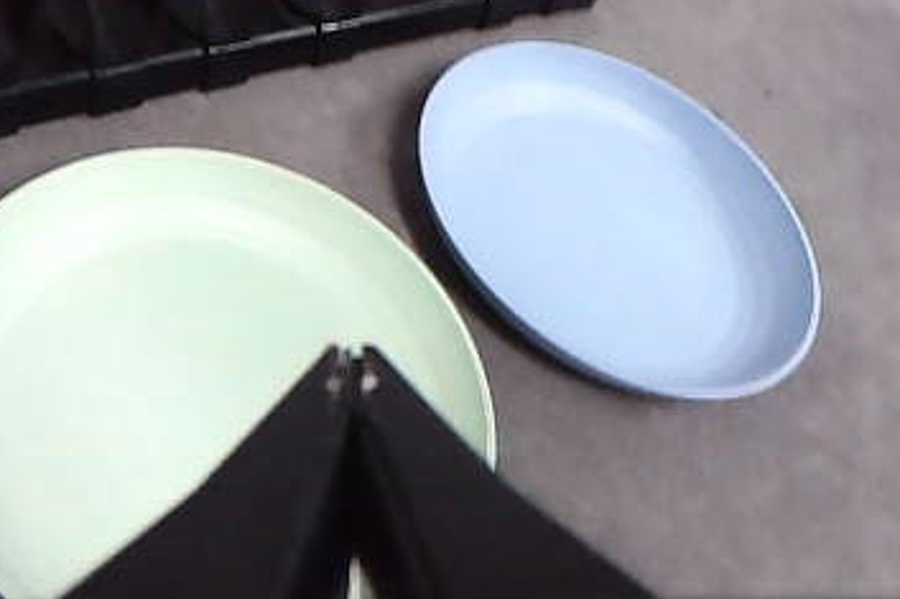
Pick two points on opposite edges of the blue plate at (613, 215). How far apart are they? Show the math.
Physical size ≈ 19.8 cm
Edges: (459, 64), (776, 381)
Apparent size = √((776 - 459)² + (381 - 64)²) = 448 px
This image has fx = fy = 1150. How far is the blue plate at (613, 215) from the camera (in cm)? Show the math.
Depth = focal length · physical size / apparent size = 1150 · 19.8 / 448 = 50.8 cm
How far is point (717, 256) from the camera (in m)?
0.55
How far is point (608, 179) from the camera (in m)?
0.56
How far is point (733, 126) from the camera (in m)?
0.63
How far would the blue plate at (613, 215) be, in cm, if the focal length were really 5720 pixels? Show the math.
Depth = focal length · physical size / apparent size = 5720 · 19.8 / 448 = 252.8 cm
